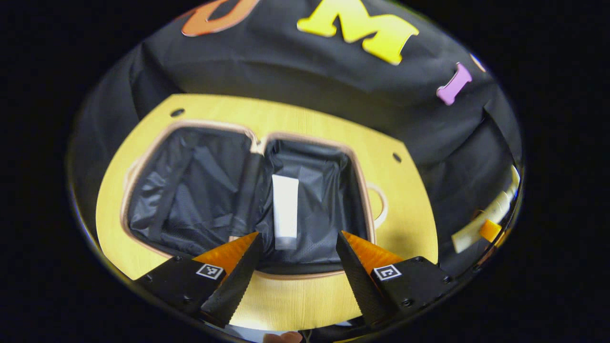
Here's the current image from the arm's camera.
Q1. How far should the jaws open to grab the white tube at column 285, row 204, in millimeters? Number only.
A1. 44

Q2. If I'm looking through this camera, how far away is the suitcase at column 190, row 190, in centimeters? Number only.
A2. 19.8

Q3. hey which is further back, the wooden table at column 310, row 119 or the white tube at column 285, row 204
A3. wooden table

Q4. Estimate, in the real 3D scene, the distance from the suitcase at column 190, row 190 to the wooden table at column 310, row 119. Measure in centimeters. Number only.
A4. 42.2

